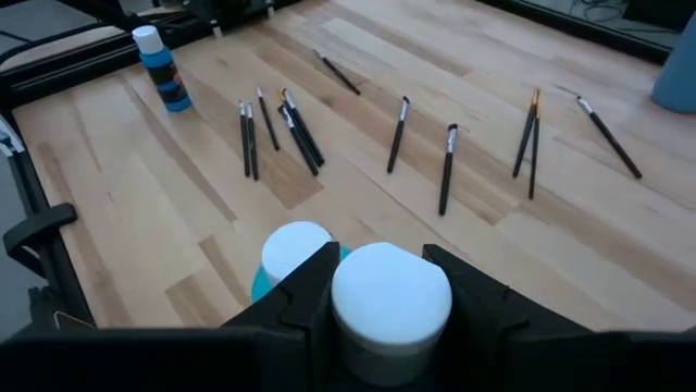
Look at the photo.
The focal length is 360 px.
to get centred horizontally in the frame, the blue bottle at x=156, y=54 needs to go right.
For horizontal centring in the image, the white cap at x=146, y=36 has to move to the right.
